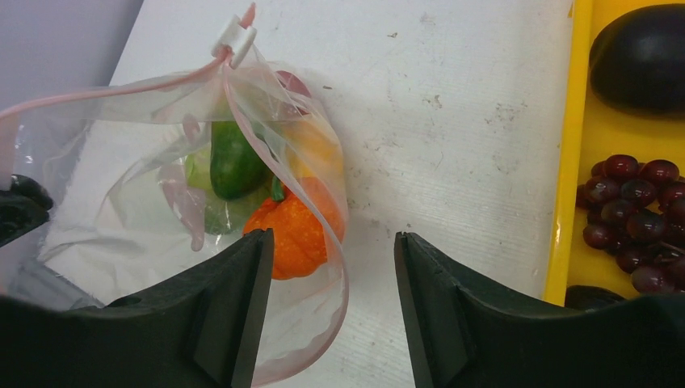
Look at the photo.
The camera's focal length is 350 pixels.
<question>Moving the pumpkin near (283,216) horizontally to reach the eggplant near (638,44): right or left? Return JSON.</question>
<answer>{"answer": "right"}</answer>
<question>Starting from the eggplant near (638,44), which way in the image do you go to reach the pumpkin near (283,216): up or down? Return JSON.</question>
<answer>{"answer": "down"}</answer>
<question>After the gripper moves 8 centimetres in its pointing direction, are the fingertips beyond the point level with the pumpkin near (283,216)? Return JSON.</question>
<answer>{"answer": true}</answer>
